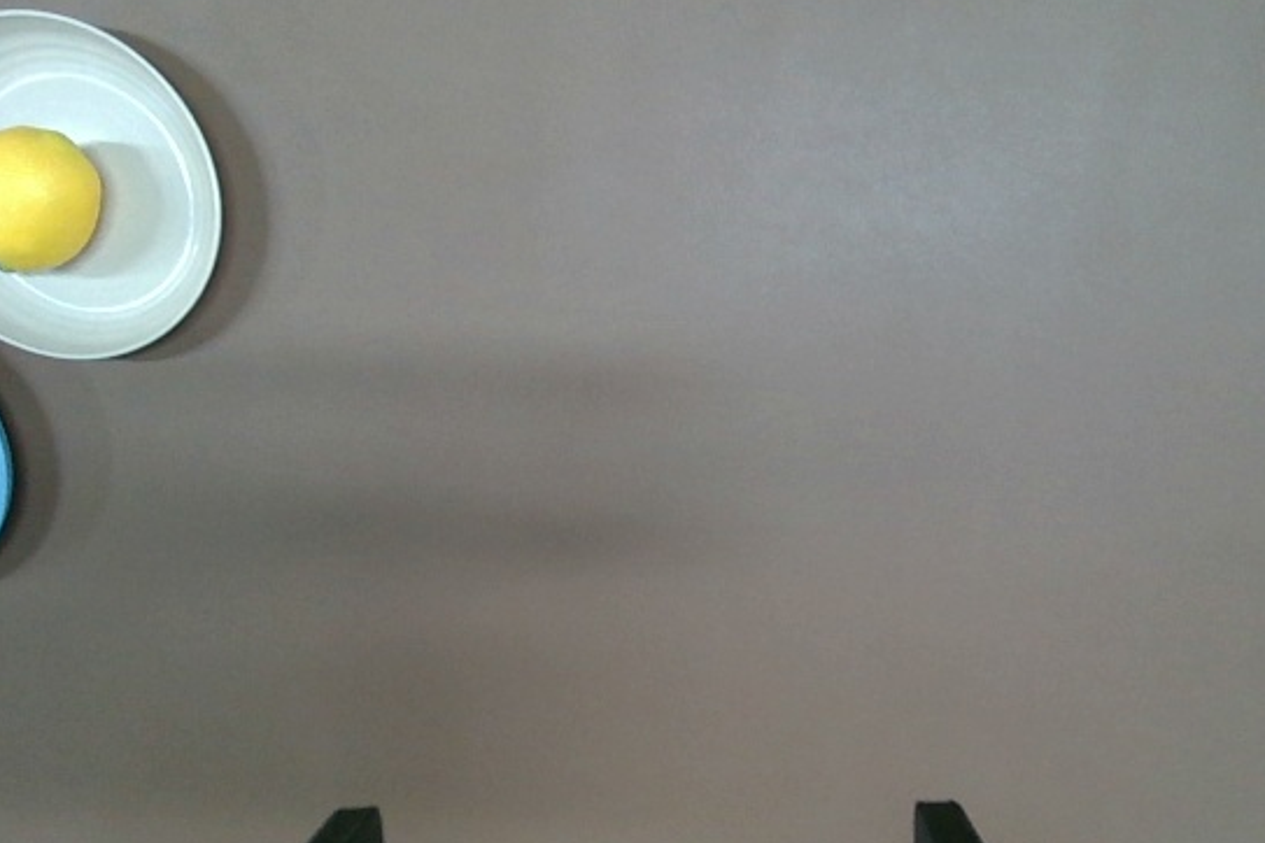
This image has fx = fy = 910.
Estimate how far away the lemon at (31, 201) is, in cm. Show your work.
Physical span ≈ 8.0 cm
Endpoints: (31, 126), (31, 271)
Apparent span = 271 - 126 = 145 px
Distance = focal length · physical span / apparent span = 910 · 8.0 / 145 = 50.2 cm
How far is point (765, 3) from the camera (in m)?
0.53
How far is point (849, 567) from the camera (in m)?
0.61
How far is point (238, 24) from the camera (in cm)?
53.3
